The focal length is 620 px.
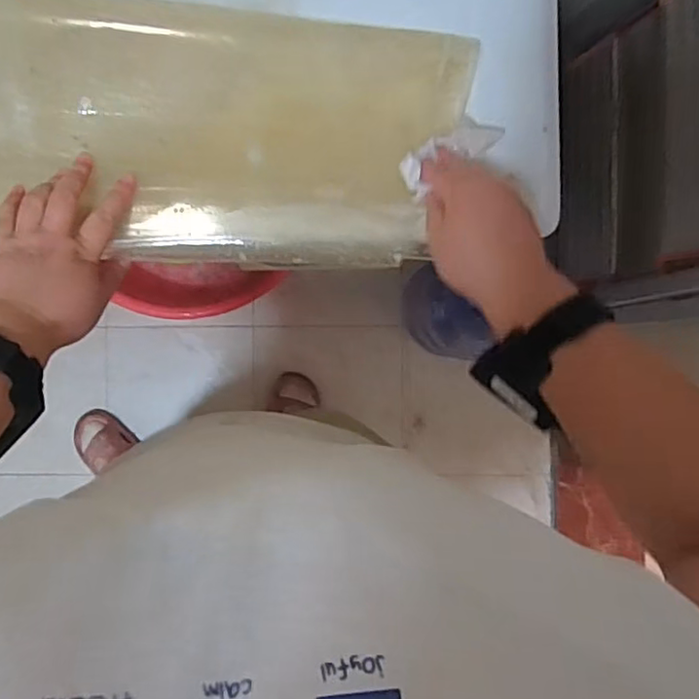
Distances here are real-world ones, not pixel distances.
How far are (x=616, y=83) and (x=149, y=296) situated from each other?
0.824 meters

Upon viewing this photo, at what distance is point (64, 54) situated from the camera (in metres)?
0.447

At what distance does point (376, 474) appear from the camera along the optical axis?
0.278m

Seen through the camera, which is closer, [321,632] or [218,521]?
[321,632]

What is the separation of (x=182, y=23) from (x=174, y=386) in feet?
2.805

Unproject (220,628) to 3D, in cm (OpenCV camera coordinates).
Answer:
(-4.2, 8.7, 19.2)

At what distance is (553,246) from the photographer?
1.107 metres

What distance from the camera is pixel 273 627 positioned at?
0.194 metres

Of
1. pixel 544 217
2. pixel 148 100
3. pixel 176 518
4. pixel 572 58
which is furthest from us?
pixel 572 58

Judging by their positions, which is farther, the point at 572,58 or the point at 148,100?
the point at 572,58

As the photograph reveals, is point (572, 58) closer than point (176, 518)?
No

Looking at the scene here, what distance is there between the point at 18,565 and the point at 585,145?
40.06 inches

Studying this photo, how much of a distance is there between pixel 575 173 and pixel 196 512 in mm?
965

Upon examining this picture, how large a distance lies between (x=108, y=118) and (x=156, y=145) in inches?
1.66

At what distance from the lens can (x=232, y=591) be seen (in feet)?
0.667

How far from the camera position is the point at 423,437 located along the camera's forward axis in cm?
128.1

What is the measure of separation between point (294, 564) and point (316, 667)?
3.6 cm

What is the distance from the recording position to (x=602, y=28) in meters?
0.926

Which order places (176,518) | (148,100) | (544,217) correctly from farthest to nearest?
(544,217)
(148,100)
(176,518)

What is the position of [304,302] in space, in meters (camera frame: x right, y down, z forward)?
(-0.104, -0.098, 1.261)

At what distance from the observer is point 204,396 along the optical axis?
1.243 meters

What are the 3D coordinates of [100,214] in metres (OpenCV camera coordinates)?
(-0.191, -0.102, 0.446)

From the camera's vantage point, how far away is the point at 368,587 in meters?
0.207
